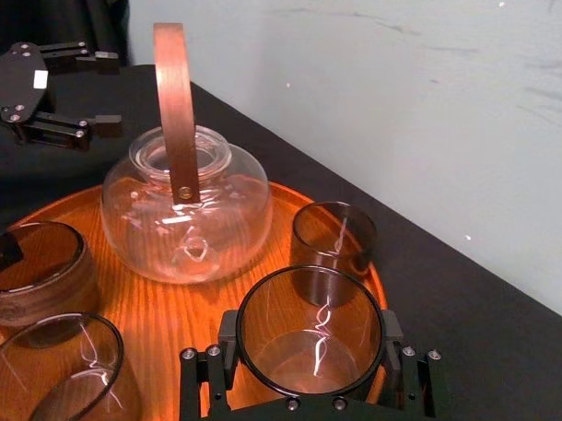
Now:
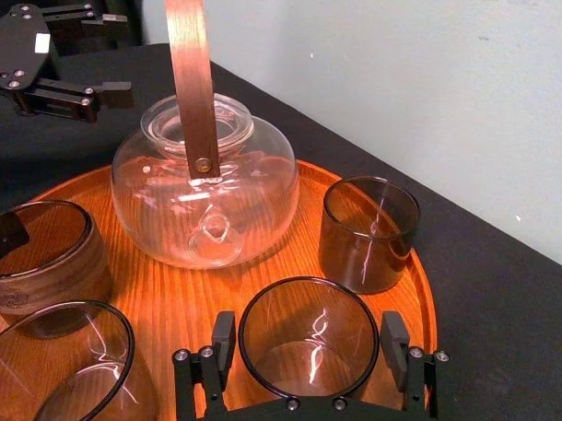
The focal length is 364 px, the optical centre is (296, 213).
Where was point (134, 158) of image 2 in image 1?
[121, 183]
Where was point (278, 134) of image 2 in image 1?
[254, 162]
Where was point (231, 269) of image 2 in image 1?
[210, 284]
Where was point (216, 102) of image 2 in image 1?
[198, 134]
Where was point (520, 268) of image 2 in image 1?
[467, 282]
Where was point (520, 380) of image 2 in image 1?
[459, 380]
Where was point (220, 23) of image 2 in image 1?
[203, 49]
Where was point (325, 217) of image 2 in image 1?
[294, 238]
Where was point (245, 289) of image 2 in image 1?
[222, 302]
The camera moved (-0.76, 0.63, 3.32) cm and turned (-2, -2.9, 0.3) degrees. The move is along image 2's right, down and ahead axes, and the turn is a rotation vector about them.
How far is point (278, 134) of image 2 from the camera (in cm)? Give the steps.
Match in image 1: (254, 162)
Lens distortion: small
Corrected for the turn = (254, 162) rotated by (2, 2.9, -0.3) degrees = (272, 149)
Shift in y = 149 - 134 = 15 px
Pixels from centre = 149 - 213 = -64 px
Depth = (focal length * move down - pixels from centre * move ahead) / shift = (364 * 0.63 - (-64) * 3.32) / 15 = (229.32 - (-212.48)) / 15 = 441.8 / 15 = 29.5 cm
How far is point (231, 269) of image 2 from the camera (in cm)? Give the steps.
Match in image 1: (210, 284)
Lens distortion: small
Corrected for the turn = (210, 284) rotated by (2, 2.9, -0.3) degrees = (230, 271)
Shift in y = 271 - 269 = 2 px, too small to triangulate
Depth by eye ≈ 27.6 cm
